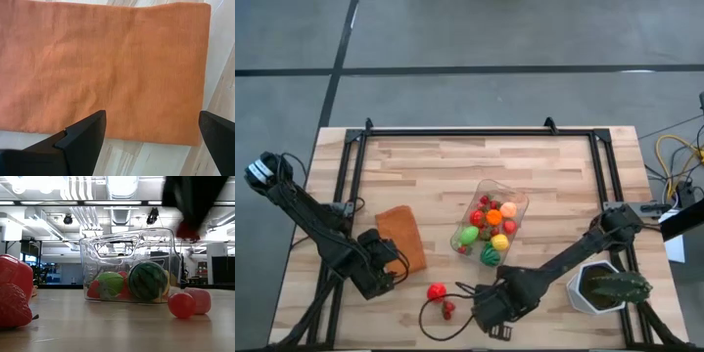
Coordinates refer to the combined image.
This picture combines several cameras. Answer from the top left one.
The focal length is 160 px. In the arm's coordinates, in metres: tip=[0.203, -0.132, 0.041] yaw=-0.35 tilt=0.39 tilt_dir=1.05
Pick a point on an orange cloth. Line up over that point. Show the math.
Orange cloth: at (93, 68)
Spot straight below the gripper: (147, 112)
Gap right in the picture ≈ -0.050 m
Gap up in the picture ≈ 0.040 m
Picture right, in the arm's axes = (cos(yaw), sin(yaw)) = (cos(-0.35), sin(-0.35)) = (0.939, -0.343)
Picture up, in the arm's axes = (-sin(yaw), cos(yaw)) = (0.343, 0.939)
Move = gap right × picture right + gap up × picture up = -0.050 × (0.939, -0.343) + 0.040 × (0.343, 0.939) = (-0.033, 0.055) m
Target = tip + move = (0.203, -0.132) + (-0.033, 0.055) = (0.170, -0.077) m
Length of the move = √((-0.033)² + 0.055²) = 0.064 m
Lined up before moving (within 0.02 m)? 0.064 ≥ 0.02, so no
